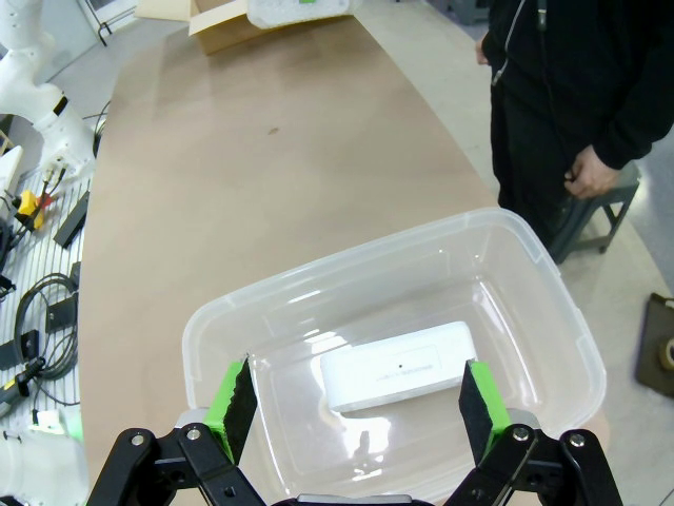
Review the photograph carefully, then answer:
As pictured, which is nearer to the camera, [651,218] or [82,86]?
[651,218]

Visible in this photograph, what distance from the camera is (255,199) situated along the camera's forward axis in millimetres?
506

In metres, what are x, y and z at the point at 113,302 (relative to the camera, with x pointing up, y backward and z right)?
(-0.054, -0.466, -0.310)

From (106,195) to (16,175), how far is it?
719 millimetres

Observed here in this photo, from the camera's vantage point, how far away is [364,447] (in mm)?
343

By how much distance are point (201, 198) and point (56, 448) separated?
0.479 m

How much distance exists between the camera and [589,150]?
1.763 ft

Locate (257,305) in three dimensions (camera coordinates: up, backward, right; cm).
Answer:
(-3.8, -33.8, -7.2)

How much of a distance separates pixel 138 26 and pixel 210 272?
162.57 inches

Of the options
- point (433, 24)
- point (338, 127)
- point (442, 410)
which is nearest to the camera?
point (442, 410)

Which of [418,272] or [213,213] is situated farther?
[213,213]

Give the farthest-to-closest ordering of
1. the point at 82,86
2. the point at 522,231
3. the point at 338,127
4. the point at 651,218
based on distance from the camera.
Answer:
the point at 82,86 > the point at 651,218 > the point at 338,127 > the point at 522,231

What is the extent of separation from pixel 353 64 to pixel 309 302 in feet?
1.571

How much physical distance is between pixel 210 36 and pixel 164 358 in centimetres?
66.7

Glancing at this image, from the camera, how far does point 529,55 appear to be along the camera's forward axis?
504 millimetres

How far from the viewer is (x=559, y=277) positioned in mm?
286

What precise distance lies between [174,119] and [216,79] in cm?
12.3

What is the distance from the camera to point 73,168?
0.812 m

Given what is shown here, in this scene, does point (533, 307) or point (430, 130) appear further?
point (430, 130)

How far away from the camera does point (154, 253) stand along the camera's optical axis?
1.616ft

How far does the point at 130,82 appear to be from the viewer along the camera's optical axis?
0.760 metres

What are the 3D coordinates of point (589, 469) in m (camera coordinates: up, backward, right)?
(-0.050, -0.068, 0.061)

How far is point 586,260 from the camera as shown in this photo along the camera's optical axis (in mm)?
1329
